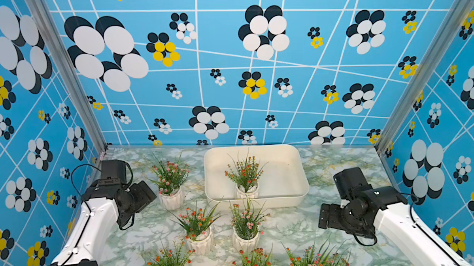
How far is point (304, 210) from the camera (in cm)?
103.6
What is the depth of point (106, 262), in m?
0.920
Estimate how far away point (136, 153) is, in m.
1.210
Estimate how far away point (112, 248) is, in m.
0.944
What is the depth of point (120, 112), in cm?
113.7
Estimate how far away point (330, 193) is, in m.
1.076
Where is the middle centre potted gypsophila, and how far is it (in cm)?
(246, 220), 86.2 cm
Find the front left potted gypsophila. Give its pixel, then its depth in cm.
(172, 265), 78.8 cm
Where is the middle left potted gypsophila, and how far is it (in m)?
(197, 223), 0.849 m
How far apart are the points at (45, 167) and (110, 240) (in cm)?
30.8
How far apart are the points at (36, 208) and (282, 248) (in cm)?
71.4
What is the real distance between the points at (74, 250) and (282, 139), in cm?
96.7
